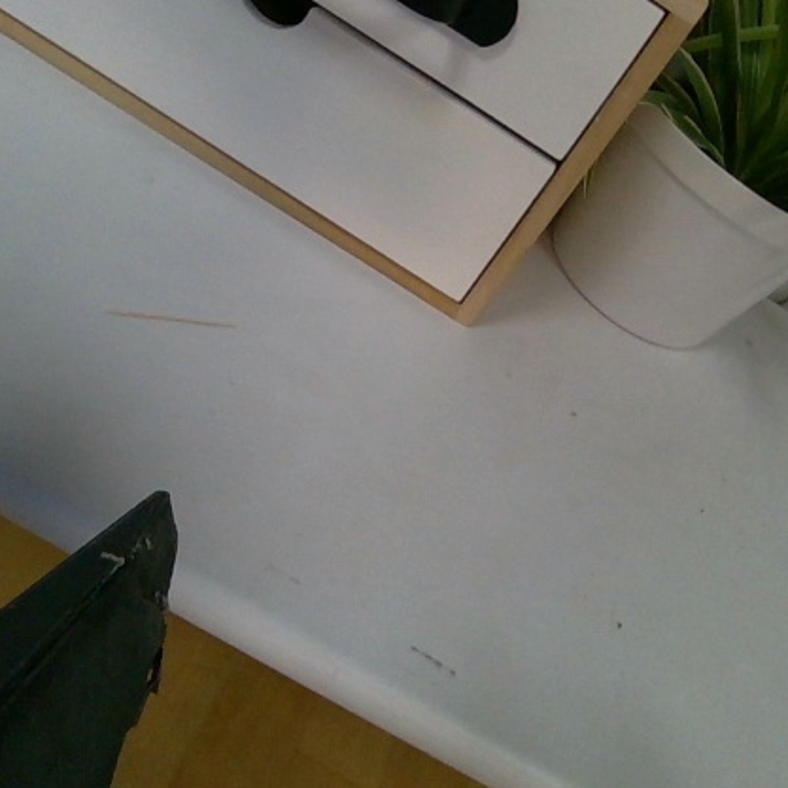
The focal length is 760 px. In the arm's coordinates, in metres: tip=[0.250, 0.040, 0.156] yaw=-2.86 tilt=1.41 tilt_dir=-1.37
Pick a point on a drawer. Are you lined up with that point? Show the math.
Drawer: at (552, 40)
Spot straight below the gripper: below the picture
Gap right in the picture ≈ 0.059 m
Gap up in the picture ≈ 0.270 m
Picture right, in the arm's axes = (cos(yaw), sin(yaw)) = (cos(-2.86), sin(-2.86)) = (-0.961, -0.278)
Picture up, in the arm's axes = (-sin(yaw), cos(yaw)) = (0.278, -0.961)
Move = gap right · picture right + gap up · picture up = 0.059 · (-0.961, -0.278) + 0.270 · (0.278, -0.961) = (0.018, -0.276) m
New position = tip + move = (0.250, 0.040) + (0.018, -0.276) = (0.268, -0.236) m
Length of the move = √(0.018² + (-0.276)²) = 0.277 m
Lined up (within 0.02 m)? 0.277 ≥ 0.02, so no
